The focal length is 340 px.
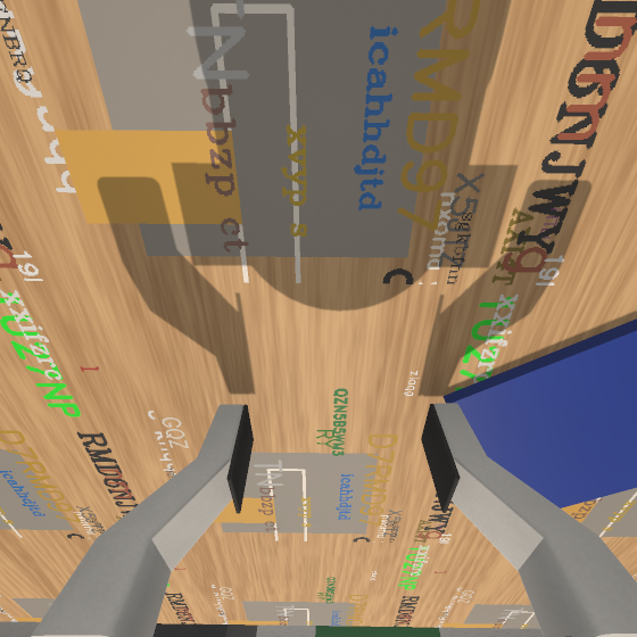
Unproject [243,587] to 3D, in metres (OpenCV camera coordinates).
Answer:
(-0.052, 0.187, 0.238)

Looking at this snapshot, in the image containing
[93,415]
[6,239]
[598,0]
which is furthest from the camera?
[93,415]

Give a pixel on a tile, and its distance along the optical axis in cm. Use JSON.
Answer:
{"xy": [563, 418], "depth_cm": 14.0}

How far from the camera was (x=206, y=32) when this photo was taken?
80 millimetres

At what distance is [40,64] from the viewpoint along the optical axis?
8.3cm

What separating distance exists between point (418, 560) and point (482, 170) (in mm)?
228

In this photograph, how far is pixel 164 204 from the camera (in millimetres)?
101

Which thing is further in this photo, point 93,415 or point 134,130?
point 93,415

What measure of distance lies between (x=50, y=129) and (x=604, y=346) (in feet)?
0.604

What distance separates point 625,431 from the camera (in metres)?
0.144

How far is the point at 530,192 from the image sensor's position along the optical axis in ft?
0.322

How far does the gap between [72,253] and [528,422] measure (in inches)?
7.07

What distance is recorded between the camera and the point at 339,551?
0.210m

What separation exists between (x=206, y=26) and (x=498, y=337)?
0.415ft

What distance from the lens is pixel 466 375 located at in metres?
0.135

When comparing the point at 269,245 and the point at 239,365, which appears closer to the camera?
the point at 269,245

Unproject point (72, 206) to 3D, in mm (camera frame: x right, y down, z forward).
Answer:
(-73, -33, 101)

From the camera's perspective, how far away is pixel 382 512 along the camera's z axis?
187 millimetres
